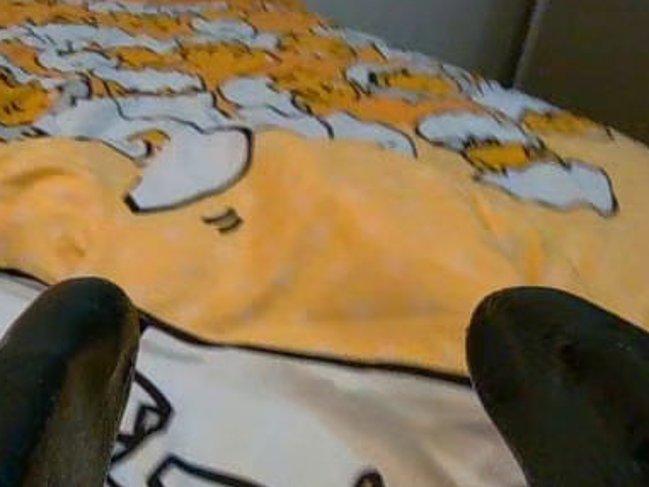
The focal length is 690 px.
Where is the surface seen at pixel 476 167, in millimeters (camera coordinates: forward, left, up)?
(631, -133, 67)

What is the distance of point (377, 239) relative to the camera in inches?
13.33

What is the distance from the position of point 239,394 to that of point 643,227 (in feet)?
1.249

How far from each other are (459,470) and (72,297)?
0.744 feet

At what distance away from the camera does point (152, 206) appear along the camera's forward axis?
1.296ft

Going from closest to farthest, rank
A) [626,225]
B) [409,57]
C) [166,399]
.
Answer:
1. [166,399]
2. [626,225]
3. [409,57]

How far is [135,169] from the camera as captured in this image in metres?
0.443

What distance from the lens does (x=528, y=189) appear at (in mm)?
597

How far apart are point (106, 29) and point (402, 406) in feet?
2.627

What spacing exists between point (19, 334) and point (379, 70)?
870mm

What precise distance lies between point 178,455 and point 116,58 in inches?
25.58

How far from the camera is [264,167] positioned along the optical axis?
0.413 m

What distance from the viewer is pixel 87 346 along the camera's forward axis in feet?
0.258

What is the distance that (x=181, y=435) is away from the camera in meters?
0.291

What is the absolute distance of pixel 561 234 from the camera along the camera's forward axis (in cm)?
52.3

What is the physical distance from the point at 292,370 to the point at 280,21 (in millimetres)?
891

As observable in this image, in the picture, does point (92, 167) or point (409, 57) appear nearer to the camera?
point (92, 167)

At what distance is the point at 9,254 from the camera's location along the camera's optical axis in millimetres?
381

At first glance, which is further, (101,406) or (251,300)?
(251,300)

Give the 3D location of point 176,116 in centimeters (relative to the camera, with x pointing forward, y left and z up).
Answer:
(65.9, 14.4, 12.3)

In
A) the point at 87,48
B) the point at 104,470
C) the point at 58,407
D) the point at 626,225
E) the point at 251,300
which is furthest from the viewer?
the point at 87,48

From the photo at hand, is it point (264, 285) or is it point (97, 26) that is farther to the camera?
point (97, 26)

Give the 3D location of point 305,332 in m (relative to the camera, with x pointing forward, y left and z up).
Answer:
(0.335, 0.010, -0.043)
